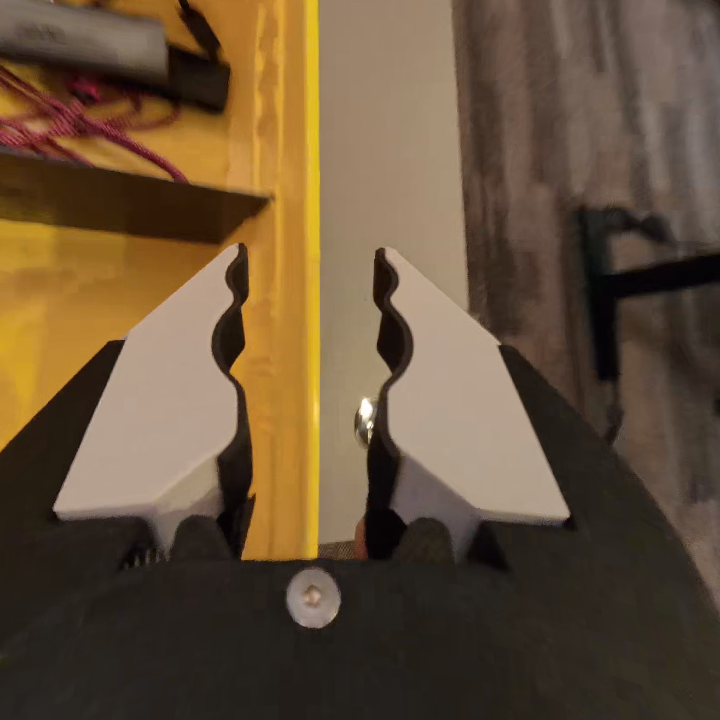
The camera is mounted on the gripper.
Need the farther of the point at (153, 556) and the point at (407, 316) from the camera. point at (407, 316)
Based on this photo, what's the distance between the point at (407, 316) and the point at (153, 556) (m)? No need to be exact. 0.07
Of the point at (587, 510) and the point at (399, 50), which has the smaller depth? point at (587, 510)
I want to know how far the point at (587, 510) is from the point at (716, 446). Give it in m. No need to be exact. 2.10
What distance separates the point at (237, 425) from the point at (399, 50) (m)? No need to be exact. 0.34
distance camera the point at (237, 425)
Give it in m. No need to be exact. 0.07
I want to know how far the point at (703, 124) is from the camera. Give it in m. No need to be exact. 1.95
